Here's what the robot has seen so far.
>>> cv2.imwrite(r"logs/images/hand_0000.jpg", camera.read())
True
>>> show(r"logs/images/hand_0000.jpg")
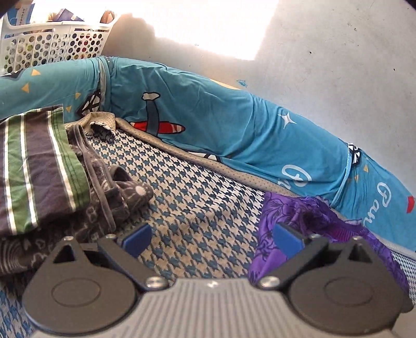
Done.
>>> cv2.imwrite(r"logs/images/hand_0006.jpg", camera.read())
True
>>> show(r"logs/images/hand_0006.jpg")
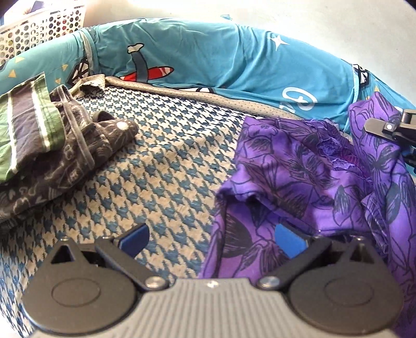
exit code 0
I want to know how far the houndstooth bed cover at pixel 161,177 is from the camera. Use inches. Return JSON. {"answer_in": 9}
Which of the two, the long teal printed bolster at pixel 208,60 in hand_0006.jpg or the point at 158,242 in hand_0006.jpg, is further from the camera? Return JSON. {"answer": "long teal printed bolster at pixel 208,60 in hand_0006.jpg"}
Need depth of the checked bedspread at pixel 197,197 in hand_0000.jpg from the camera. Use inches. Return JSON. {"answer_in": 14}
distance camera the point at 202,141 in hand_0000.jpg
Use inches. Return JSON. {"answer_in": 18}
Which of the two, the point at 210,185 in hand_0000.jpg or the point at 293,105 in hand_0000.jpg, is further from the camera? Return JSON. {"answer": "point at 293,105 in hand_0000.jpg"}
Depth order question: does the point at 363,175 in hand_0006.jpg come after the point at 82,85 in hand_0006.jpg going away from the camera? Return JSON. {"answer": false}
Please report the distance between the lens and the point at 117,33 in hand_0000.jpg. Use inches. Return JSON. {"answer_in": 17}
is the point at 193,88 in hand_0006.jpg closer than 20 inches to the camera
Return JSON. {"answer": true}
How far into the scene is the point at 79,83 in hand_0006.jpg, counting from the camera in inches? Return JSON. {"answer_in": 15}
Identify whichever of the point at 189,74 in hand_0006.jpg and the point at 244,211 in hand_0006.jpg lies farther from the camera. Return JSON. {"answer": "point at 189,74 in hand_0006.jpg"}
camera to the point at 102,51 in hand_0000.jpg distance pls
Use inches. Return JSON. {"answer_in": 18}
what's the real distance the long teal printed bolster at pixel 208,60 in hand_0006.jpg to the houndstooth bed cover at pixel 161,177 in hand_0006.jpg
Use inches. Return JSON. {"answer_in": 12}
